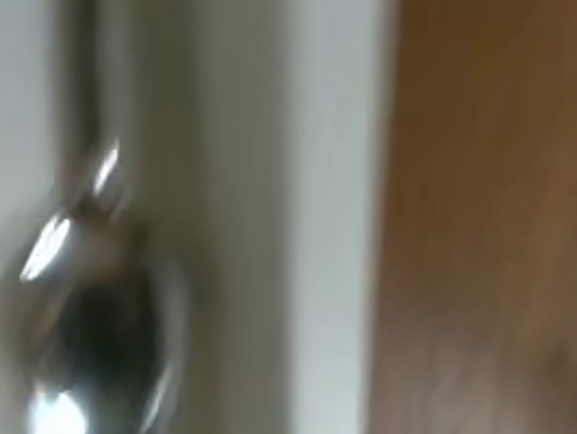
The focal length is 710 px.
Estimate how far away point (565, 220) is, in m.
0.199
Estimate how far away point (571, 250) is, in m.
0.205
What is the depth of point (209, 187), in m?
0.166
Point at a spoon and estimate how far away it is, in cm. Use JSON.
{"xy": [98, 307], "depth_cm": 16.9}
